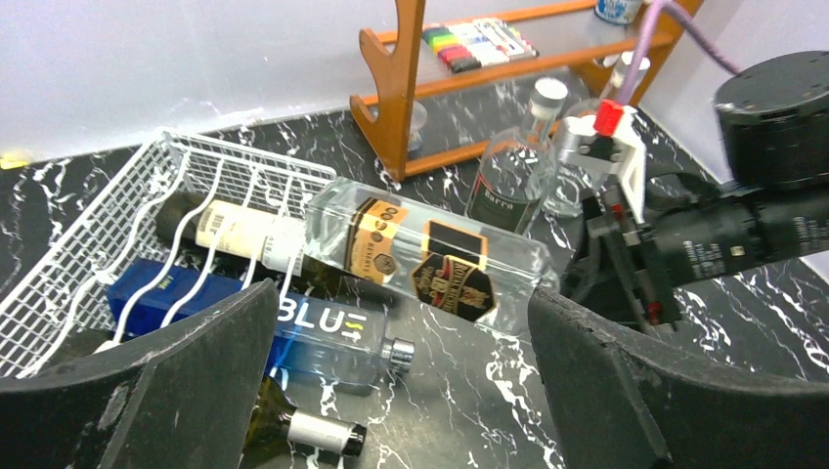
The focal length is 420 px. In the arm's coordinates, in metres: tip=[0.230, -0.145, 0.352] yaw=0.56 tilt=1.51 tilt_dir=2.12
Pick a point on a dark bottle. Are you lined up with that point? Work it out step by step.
Dark bottle: pixel (281, 422)
Spot straight below the gripper: (367, 455)
Error right in the image ≈ -0.081 m
Error up in the image ≈ 0.017 m
Image right, in the arm's axes = (cos(yaw), sin(yaw)) = (cos(0.56), sin(0.56)) = (0.847, 0.531)
Image up, in the arm's axes = (-sin(yaw), cos(yaw)) = (-0.531, 0.847)
Move = error right × image right + error up × image up = -0.081 × (0.847, 0.531) + 0.017 × (-0.531, 0.847) = (-0.078, -0.029) m
New position = tip + move = (0.230, -0.145) + (-0.078, -0.029) = (0.152, -0.174) m
Distance to move = √((-0.078)² + (-0.029)²) = 0.083 m
Lined up (within 0.02 m)? 0.083 ≥ 0.02, so no
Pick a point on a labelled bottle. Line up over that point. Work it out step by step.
Labelled bottle: pixel (504, 199)
Spot straight below the gripper: (367, 455)
Error right in the image ≈ 0.144 m
Error up in the image ≈ 0.258 m
Image right, in the arm's axes = (cos(yaw), sin(yaw)) = (cos(0.56), sin(0.56)) = (0.847, 0.531)
Image up, in the arm's axes = (-sin(yaw), cos(yaw)) = (-0.531, 0.847)
Move = error right × image right + error up × image up = 0.144 × (0.847, 0.531) + 0.258 × (-0.531, 0.847) = (-0.015, 0.295) m
New position = tip + move = (0.230, -0.145) + (-0.015, 0.295) = (0.215, 0.150) m
Distance to move = √((-0.015)² + 0.295²) = 0.295 m
Lined up already (within 0.02 m)? 0.295 ≥ 0.02, so no
